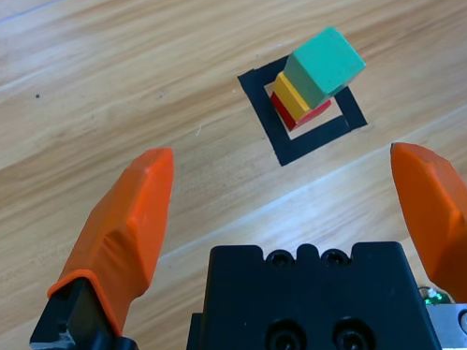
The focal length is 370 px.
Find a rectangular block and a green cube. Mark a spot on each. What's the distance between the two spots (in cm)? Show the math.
Rectangular block: at (291, 98), depth ≈ 30.7 cm
Green cube: at (324, 65), depth ≈ 26.4 cm
Gap across the image ≈ 2.7 cm
Depth gap = 30.7 - 26.4 = 4.3 cm
Distance = sqrt(gap across the image^2 + depth gap^2) = sqrt(2.7^2 + 4.3^2) = 5.1 cm
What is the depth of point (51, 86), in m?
0.36
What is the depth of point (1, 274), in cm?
33.1
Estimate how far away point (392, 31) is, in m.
0.41
